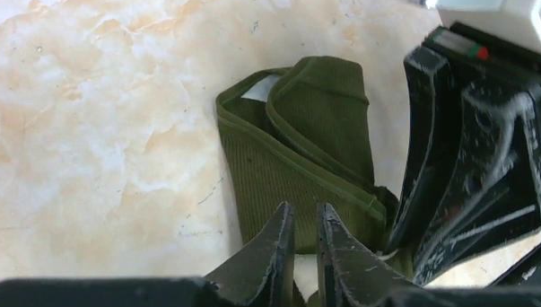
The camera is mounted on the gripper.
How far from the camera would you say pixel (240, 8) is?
Maybe 25.6 cm.
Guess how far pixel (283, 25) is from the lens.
Around 26.3 cm.
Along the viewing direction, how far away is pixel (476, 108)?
That's 13.8 cm.
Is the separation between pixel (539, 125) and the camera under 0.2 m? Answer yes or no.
Yes.
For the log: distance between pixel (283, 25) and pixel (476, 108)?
I'd say 15.8 cm.
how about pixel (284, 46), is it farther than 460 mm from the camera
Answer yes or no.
No.
